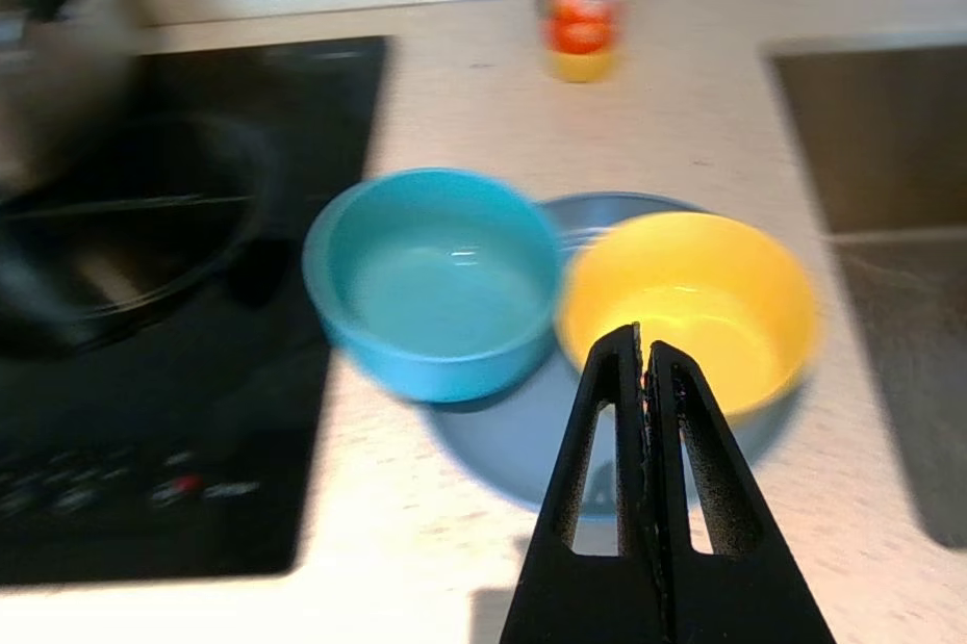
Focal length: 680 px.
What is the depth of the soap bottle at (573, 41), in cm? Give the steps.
Physical span ≈ 5.3 cm
Endpoints: (543, 41), (618, 41)
Span in the image = 618 - 543 = 75 px
Distance = focal length × physical span / span in the image = 680 × 5.3 / 75 = 48.1 cm
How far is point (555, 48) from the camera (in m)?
0.475
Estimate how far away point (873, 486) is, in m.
0.311
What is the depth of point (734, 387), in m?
0.327
